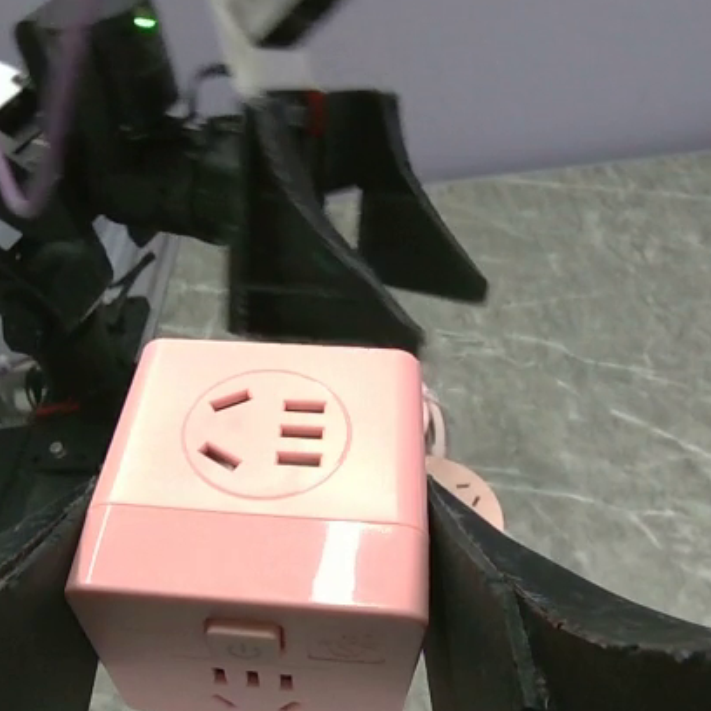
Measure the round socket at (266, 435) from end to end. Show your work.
Physical span ≈ 3.0 cm
Endpoints: (183, 435), (349, 435)
Span in the image = 349 − 183 = 166 px
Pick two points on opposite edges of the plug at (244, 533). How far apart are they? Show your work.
Physical span ≈ 5.7 cm
Endpoints: (86, 525), (427, 543)
Span in the image = √((427 − 86)² + (543 − 525)²) = 341 px
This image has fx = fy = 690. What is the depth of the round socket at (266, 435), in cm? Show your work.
Depth = focal length × physical span / span in the image = 690 × 3.0 / 166 = 12.5 cm
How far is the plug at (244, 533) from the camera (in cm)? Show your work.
Depth = focal length × physical span / span in the image = 690 × 5.7 / 341 = 11.5 cm
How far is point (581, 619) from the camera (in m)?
0.073
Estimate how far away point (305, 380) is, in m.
0.134
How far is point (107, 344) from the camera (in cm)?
56.3
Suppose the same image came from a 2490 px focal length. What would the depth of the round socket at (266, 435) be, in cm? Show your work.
Depth = focal length × physical span / span in the image = 2490 × 3.0 / 166 = 45.0 cm
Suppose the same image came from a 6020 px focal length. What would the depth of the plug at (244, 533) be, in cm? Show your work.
Depth = focal length × physical span / span in the image = 6020 × 5.7 / 341 = 100.6 cm
